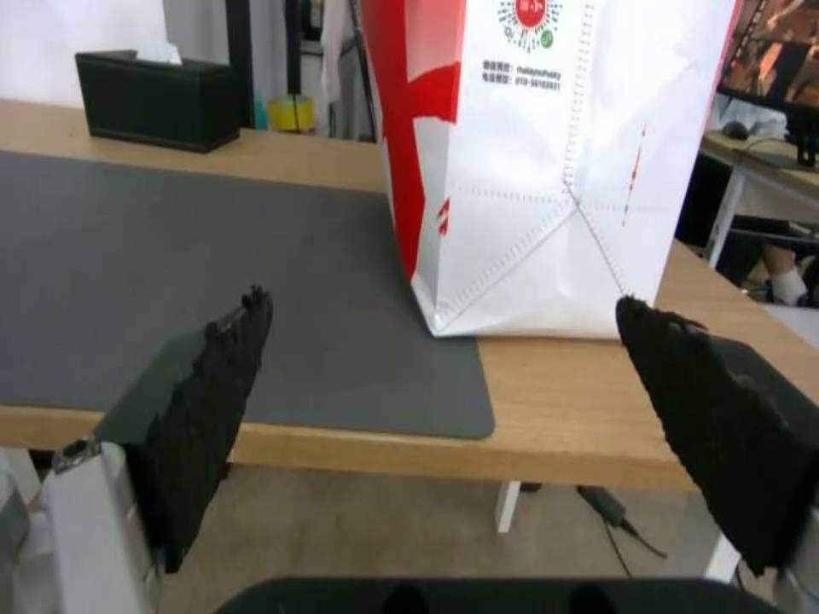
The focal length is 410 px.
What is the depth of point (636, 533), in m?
1.24
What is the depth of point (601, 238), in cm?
30.8
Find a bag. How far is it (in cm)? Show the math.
Location: (546, 170)
Edge pixels: (386, 169), (692, 169)
Size in the image = 692 - 386 = 306 px
Actual size ≈ 23.4 cm
Distance = focal length · actual size / size in the image = 410 · 23.4 / 306 = 31.4 cm
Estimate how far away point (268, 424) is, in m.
0.24
